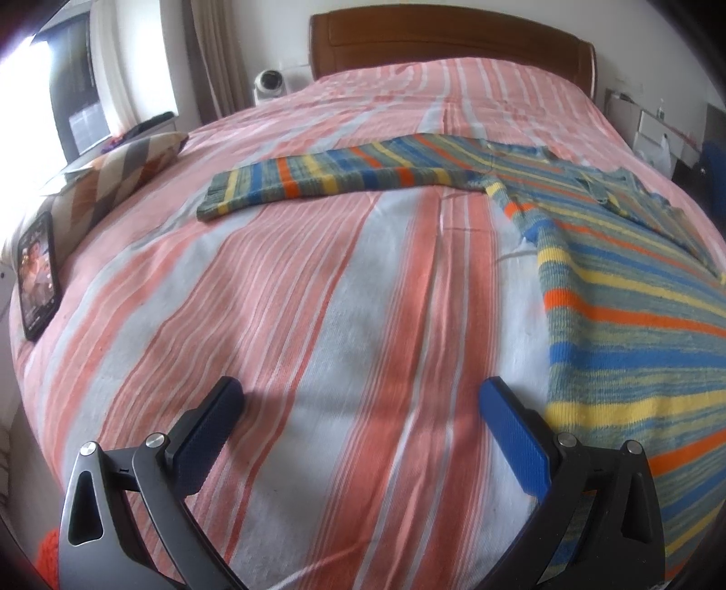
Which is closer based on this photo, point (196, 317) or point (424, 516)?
point (424, 516)

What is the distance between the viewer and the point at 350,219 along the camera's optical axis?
0.172 meters

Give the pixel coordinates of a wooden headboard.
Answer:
(448, 46)

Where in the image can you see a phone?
(38, 277)

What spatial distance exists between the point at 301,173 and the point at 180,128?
2069 mm

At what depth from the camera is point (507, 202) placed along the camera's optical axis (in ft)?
0.559

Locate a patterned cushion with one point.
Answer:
(120, 177)

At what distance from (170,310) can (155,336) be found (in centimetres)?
1.8

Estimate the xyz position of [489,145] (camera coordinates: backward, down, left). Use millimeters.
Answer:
(-294, -200, -167)

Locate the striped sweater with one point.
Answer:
(612, 290)

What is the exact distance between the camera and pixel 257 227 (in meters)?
0.176

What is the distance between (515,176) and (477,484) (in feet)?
0.859

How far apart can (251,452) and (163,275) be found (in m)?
0.131

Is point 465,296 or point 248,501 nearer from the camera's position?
point 248,501

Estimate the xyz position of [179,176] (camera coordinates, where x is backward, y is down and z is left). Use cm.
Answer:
(-30.0, -17.1, 24.9)

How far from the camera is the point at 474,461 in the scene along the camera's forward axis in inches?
3.00

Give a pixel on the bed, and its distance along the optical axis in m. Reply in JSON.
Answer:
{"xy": [317, 295], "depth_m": 0.129}

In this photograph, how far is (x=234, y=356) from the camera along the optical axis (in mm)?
109

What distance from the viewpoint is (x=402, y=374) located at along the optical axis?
100mm

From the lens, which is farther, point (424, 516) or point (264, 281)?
point (264, 281)

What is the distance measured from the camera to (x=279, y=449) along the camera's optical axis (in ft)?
0.274

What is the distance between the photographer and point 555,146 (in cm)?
33.7
